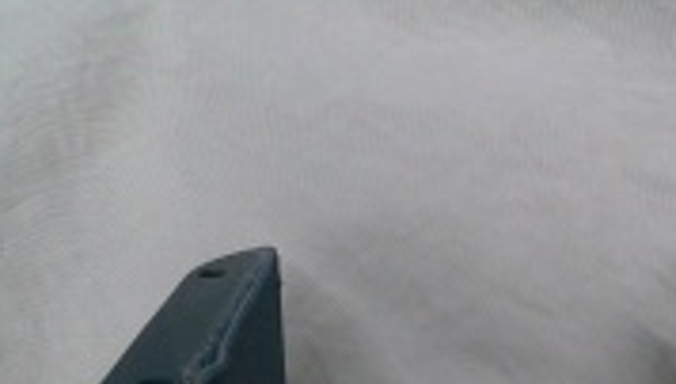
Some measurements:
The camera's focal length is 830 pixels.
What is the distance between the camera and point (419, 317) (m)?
0.111 meters

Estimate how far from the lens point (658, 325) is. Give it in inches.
4.1 inches

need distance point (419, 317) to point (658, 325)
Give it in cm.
3.2 centimeters

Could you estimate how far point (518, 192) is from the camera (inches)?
4.7 inches

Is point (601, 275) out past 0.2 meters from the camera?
no

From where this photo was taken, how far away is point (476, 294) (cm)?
11.0 centimeters

